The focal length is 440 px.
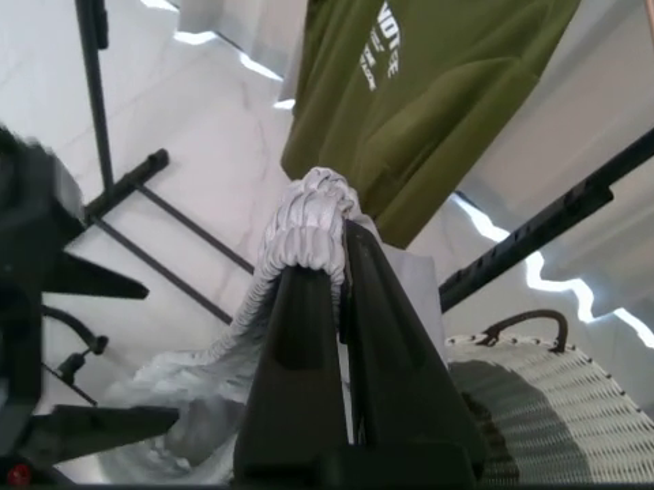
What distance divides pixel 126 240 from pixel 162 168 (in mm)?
244

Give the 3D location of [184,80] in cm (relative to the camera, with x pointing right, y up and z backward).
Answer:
(-44.9, 51.7, -134.9)

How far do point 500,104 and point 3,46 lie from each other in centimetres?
143.4

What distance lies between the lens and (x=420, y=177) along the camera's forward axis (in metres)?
0.383

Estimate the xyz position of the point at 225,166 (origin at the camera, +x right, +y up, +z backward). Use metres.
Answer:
(-0.293, 0.225, -1.245)

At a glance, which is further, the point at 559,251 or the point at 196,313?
the point at 559,251

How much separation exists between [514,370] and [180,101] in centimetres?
113.7

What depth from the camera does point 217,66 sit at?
1427mm

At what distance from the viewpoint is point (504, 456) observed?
3.089 feet

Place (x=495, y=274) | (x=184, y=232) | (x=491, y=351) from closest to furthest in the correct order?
1. (x=495, y=274)
2. (x=491, y=351)
3. (x=184, y=232)

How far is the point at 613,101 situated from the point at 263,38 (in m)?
1.003

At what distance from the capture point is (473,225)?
1453 mm

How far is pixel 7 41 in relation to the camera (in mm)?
1188

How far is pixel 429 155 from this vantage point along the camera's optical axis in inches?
14.83

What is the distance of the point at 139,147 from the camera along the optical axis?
117.8 cm

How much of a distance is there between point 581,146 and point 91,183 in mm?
1265

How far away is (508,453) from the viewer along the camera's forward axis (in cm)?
93.7

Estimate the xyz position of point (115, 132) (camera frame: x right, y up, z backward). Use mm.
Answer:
(-587, 311, -1171)

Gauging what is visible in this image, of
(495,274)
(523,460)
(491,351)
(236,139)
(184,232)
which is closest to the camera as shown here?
(495,274)

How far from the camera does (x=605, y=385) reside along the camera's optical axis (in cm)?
73.2

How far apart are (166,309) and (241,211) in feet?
1.119

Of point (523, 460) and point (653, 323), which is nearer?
point (523, 460)

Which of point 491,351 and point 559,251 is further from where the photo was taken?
point 559,251
